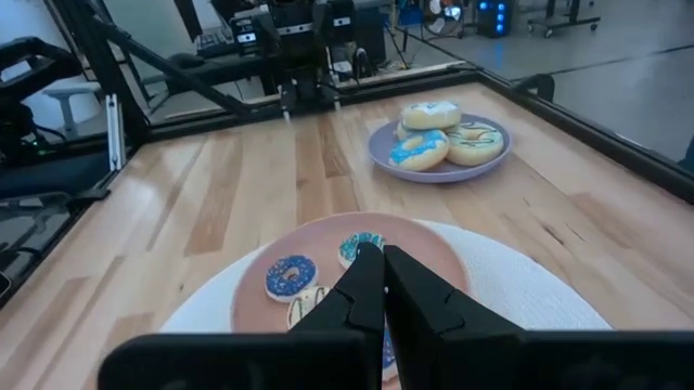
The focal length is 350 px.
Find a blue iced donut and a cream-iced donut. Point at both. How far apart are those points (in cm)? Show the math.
Blue iced donut: pixel (293, 274), depth: about 32.2 cm
Cream-iced donut: pixel (420, 152), depth: about 42.9 cm
Gap across the image: about 18.8 cm
Depth gap = 42.9 - 32.2 = 10.7 cm
Total distance = sqrt(gap across the image^2 + depth gap^2) = sqrt(18.8^2 + 10.7^2) = 21.6 cm
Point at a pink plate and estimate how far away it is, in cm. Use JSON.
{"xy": [258, 313], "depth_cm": 29.7}
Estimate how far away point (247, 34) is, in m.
0.52
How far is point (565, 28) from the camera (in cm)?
372.9
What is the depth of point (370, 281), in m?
0.08
